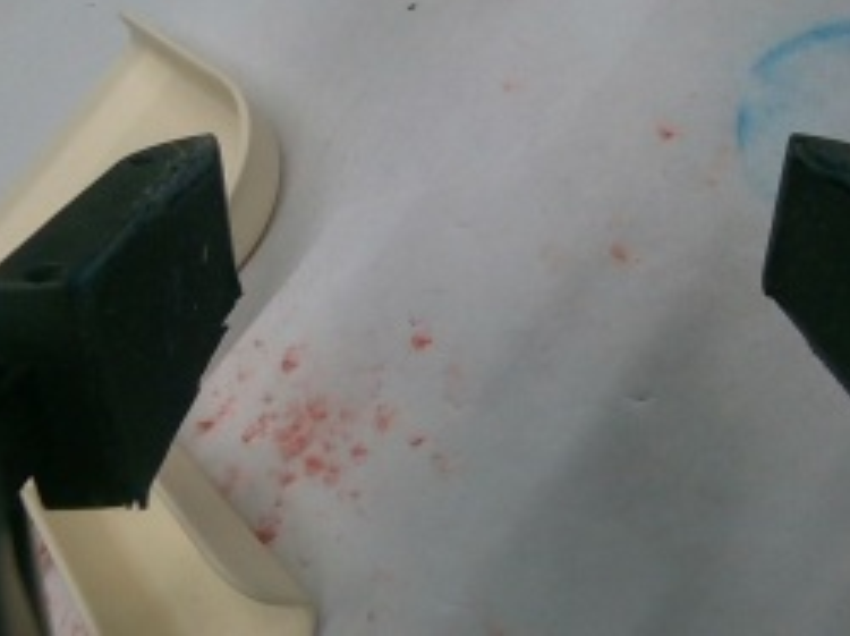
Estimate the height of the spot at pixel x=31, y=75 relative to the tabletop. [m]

0.000

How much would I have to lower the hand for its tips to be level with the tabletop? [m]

0.050

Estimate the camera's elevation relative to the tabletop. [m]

0.139

